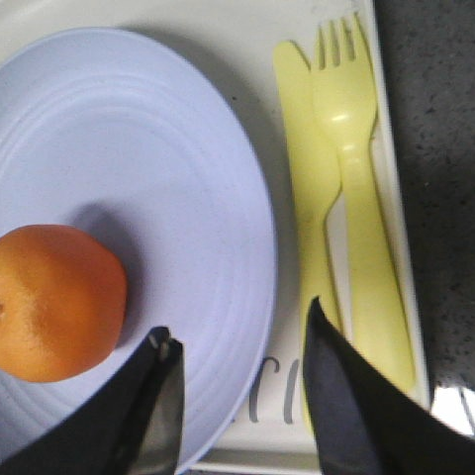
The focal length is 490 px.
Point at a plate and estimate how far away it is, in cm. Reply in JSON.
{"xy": [96, 133], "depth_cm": 26.6}
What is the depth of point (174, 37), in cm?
24.5
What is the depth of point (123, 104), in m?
0.257
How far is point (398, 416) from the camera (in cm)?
7.4
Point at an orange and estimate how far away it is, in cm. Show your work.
Pixel: (49, 289)
Endpoints: (48, 225), (48, 381)
Apparent span = 381 − 225 = 156 px
Actual span ≈ 6.9 cm
Depth = focal length × actual span ÷ apparent span = 490 × 6.9 ÷ 156 = 21.7 cm
